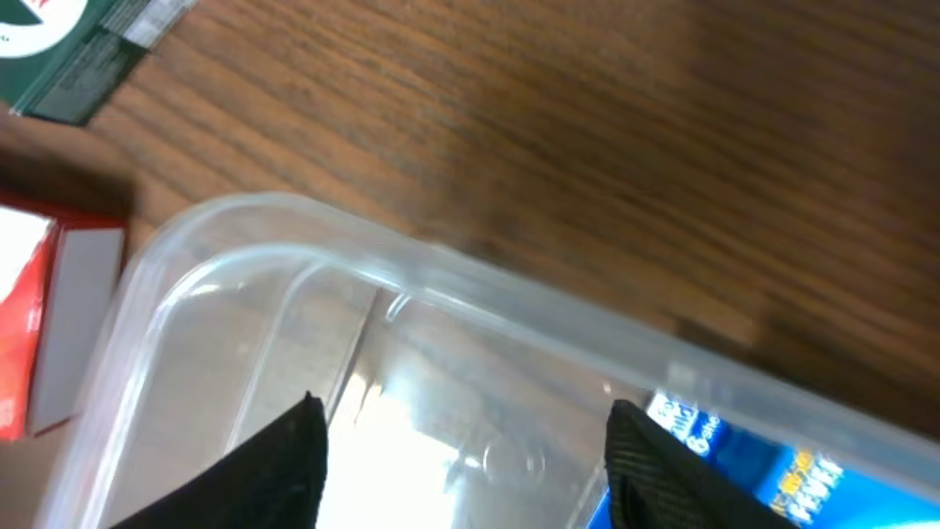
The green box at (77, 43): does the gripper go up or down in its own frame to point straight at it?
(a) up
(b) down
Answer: (a)
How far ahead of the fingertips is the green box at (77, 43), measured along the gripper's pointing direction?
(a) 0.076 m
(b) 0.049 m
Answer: (a)
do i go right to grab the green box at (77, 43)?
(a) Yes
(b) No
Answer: (b)
